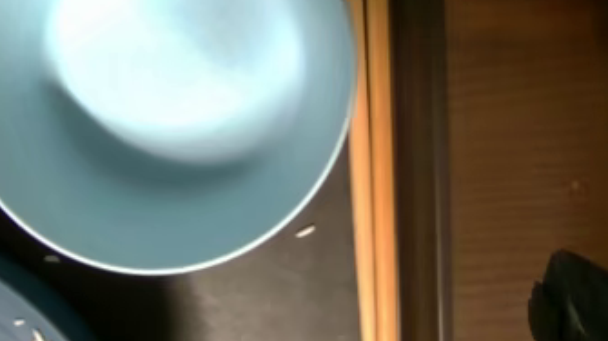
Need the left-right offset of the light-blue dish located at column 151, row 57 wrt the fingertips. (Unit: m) left by 0.031
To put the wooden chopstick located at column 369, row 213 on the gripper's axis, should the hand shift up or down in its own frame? down
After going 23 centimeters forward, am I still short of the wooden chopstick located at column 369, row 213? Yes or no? no
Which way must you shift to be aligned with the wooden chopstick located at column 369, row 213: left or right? right
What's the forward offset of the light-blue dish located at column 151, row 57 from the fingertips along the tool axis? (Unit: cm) 12.9
